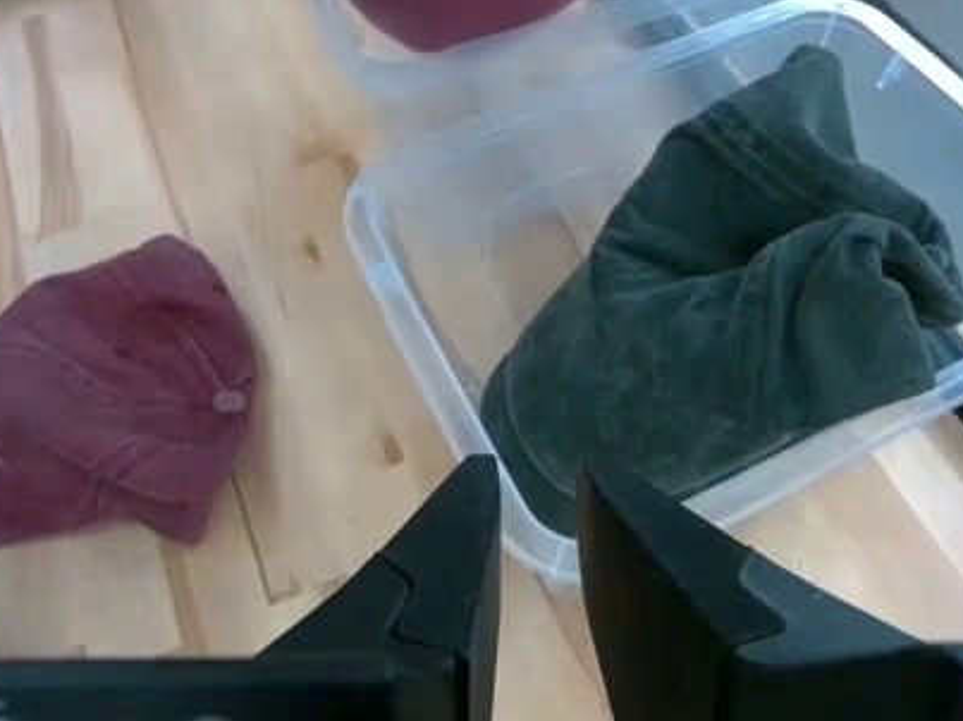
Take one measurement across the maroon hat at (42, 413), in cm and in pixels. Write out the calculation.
Physical size ≈ 13.3 cm
Edges: (40, 283), (45, 533)
Size in the image = sqrt((45 - 40)^2 + (533 - 283)^2) = 250 px
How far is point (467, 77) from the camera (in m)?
0.354
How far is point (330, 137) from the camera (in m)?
0.529
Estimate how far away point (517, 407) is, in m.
0.376
